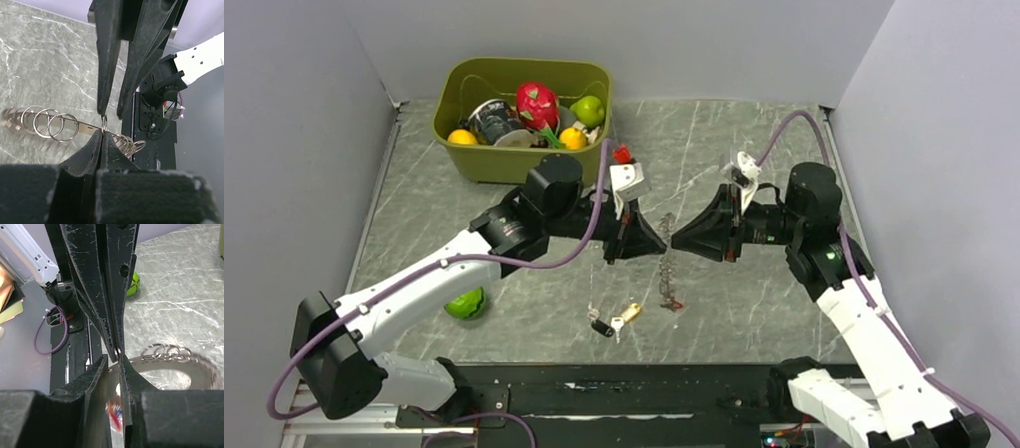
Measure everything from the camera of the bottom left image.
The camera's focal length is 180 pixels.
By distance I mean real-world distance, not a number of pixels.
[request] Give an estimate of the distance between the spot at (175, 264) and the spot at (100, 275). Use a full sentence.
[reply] From the spot at (175, 264) to the spot at (100, 275) it is 55.4 centimeters.
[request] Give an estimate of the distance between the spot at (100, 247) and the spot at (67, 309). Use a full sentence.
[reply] From the spot at (100, 247) to the spot at (67, 309) it is 48.3 centimeters.
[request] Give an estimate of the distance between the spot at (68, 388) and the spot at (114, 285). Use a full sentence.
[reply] From the spot at (68, 388) to the spot at (114, 285) it is 9.0 centimeters.
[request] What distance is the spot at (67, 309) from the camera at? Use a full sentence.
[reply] The distance between the lens and the spot at (67, 309) is 59.6 centimeters.
